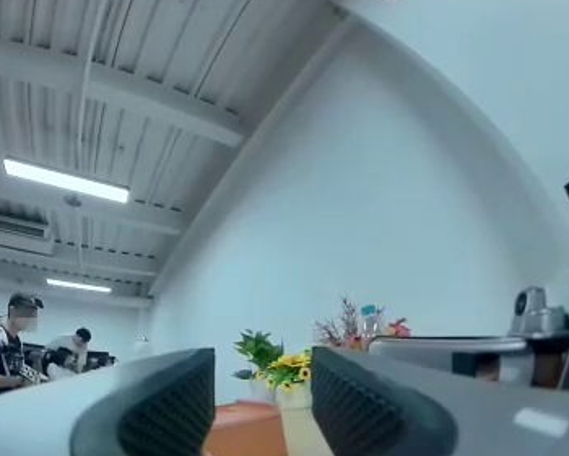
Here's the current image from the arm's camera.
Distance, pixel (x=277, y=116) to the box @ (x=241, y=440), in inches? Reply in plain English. The 3D distance between pixel (x=277, y=116) and the box @ (x=241, y=440) comes to 81.8 inches.
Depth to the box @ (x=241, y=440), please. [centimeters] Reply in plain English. The camera is separated from the box @ (x=241, y=440) by 25.5 centimeters.
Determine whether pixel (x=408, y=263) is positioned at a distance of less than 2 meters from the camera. yes
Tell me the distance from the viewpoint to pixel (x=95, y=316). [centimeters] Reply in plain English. Relative to the camera, pixel (x=95, y=316) sits at a depth of 387.5 centimeters.
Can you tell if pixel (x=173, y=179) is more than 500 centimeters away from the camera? no
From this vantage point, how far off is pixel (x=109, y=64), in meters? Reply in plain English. The z-distance from the camera to pixel (x=109, y=64) is 1.516 meters.
